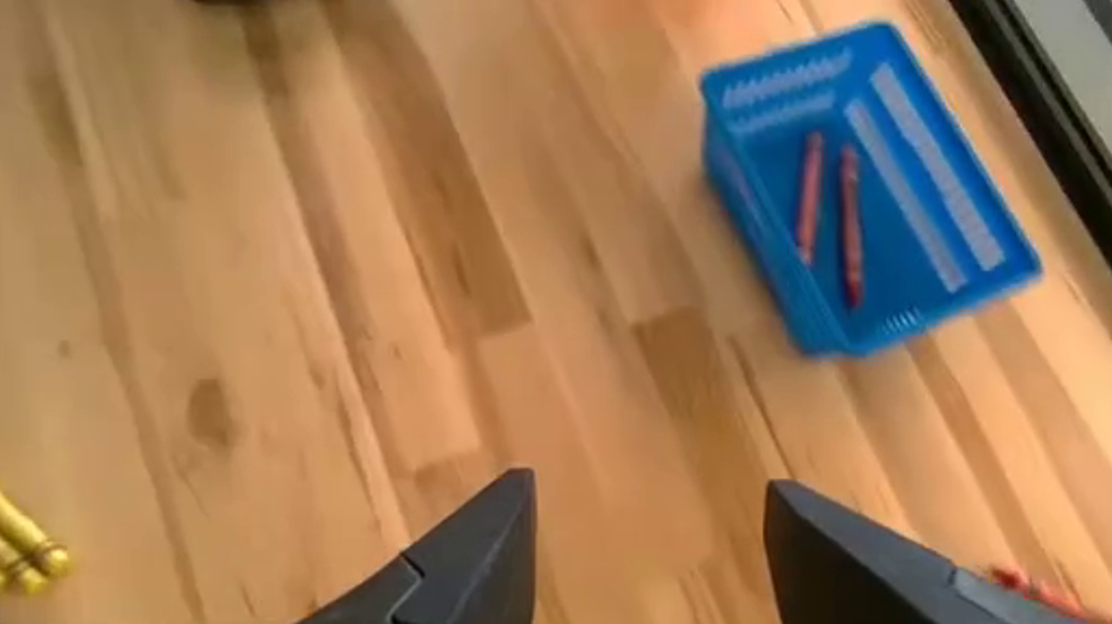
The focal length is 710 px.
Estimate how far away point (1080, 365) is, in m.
0.377
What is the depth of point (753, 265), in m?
0.369
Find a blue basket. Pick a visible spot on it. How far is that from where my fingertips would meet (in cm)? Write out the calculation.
Where the fingertips would meet: pixel (672, 504), depth ~ 10.9 cm
Blue basket: pixel (842, 87), depth ~ 37.6 cm
Ahead = object depth - fingertip depth = 37.6 - 10.9 = 26.7 cm
Right of the fingertips ~ 11.7 cm
Down from the fingertips ~ -17.8 cm
Straight-line distance = sqrt(ahead**2 + right**2 + down**2) = sqrt(26.7**2 + 11.7**2 + (-17.8)**2) = 34.2 cm
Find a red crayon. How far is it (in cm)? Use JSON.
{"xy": [809, 213], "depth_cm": 36.9}
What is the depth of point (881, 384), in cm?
36.0
